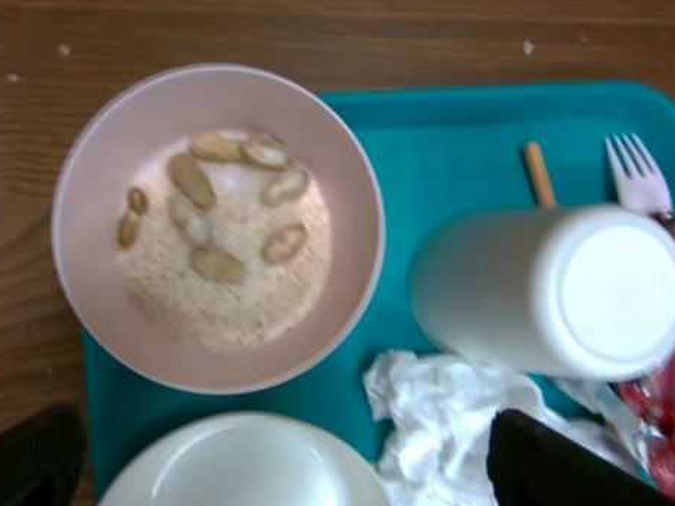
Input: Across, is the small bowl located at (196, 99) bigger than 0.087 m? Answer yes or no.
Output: yes
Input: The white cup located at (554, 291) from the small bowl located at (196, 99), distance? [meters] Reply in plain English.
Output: Measured point to point, the white cup located at (554, 291) and the small bowl located at (196, 99) are 0.146 m apart.
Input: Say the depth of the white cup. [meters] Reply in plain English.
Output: The camera depth at the white cup is 0.149 m.
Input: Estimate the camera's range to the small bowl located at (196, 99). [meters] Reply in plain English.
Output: The small bowl located at (196, 99) sits 0.189 m from the camera.
